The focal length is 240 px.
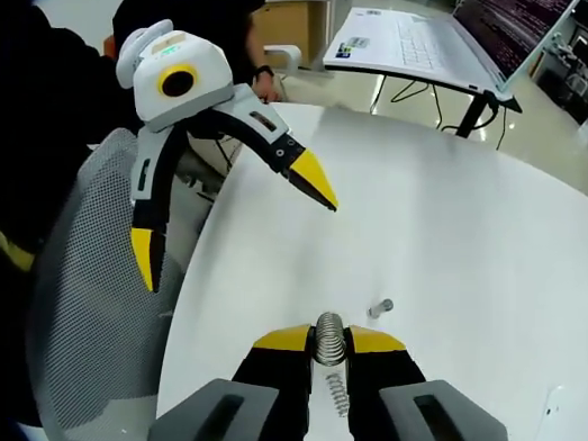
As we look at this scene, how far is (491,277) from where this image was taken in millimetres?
230

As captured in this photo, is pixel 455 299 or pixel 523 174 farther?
pixel 523 174

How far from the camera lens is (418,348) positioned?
210 mm

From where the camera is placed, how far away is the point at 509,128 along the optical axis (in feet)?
4.649

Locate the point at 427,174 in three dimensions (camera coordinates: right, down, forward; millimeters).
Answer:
(199, -70, 313)

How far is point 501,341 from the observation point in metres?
0.188

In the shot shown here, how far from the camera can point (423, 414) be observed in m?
0.040

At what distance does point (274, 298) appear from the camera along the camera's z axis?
0.257 metres

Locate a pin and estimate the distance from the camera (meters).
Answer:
[380,307], 0.195 meters

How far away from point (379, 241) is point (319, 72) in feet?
6.685

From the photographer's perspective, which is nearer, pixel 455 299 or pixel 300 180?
pixel 300 180

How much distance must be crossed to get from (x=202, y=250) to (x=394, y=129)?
35.4cm

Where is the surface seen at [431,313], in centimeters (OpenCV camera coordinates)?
(15.5, 10.8, 22.6)

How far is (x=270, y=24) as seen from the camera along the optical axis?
4.745ft

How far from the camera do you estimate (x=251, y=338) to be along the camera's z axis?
239 mm

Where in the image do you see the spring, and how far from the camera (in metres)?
(329, 338), 0.107 metres

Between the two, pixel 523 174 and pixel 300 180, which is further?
pixel 523 174

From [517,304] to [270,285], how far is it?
1.122ft

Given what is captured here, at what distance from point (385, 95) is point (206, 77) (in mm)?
1889
